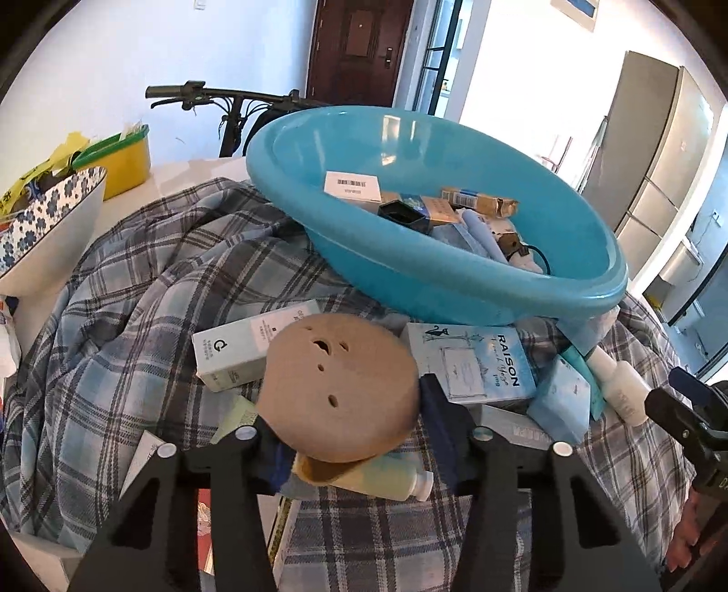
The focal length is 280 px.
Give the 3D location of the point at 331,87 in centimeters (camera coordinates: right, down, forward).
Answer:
(-44.1, -302.9, 296.0)

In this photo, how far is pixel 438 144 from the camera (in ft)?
1.036

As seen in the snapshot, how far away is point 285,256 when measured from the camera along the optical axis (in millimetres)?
202

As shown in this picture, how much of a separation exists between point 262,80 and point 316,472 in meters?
2.355

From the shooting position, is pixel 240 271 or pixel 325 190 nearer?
pixel 240 271

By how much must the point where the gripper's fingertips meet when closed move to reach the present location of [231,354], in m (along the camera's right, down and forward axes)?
(-0.071, -0.009, 0.007)

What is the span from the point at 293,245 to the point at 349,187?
7.6 cm

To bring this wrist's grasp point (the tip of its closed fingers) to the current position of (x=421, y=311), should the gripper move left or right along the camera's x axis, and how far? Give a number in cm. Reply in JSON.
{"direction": "right", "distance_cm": 3.7}

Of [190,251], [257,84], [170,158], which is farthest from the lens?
[257,84]

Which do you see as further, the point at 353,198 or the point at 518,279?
the point at 353,198

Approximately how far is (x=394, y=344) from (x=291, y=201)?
0.079 meters

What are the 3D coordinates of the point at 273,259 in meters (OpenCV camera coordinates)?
(-0.067, -0.036, 0.198)

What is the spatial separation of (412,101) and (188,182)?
3.073 meters

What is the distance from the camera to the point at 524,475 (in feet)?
0.191

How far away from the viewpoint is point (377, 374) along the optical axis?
99 millimetres

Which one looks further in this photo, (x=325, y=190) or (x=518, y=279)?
(x=325, y=190)

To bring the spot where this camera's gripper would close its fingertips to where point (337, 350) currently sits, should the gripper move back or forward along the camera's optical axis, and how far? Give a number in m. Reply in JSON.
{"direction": "back", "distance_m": 0.028}

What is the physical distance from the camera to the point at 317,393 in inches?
3.52

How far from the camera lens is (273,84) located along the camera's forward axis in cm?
171.6

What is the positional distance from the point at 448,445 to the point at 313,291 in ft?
0.508

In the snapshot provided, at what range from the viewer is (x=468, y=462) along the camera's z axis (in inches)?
2.54

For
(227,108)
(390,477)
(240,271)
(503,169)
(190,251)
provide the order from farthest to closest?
(227,108), (503,169), (190,251), (240,271), (390,477)

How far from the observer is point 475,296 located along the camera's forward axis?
10.2 centimetres

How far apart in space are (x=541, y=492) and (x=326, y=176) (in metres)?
0.270

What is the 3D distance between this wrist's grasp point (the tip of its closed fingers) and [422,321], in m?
0.073

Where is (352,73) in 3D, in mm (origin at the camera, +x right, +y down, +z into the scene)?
(-149, -3164, 2799)

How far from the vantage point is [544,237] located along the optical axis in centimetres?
26.2
